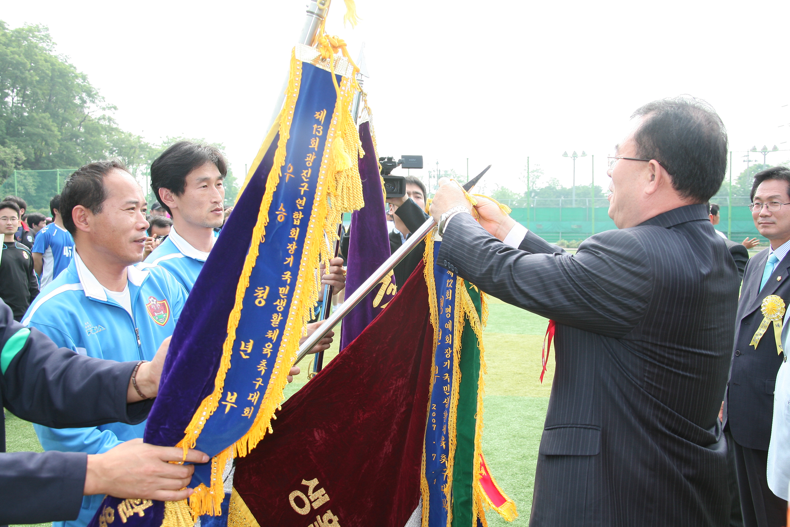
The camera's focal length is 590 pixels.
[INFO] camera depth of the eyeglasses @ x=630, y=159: 1169 mm.
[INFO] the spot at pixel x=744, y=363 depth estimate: 1833 mm.
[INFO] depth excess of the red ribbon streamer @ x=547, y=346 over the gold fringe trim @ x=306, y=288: 285 mm.
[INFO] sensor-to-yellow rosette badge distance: 1802 mm.
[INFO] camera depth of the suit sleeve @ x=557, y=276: 1102 mm.
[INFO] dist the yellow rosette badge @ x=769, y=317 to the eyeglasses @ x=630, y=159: 998 mm.
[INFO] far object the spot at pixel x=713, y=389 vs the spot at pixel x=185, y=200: The spot at pixel x=185, y=200.
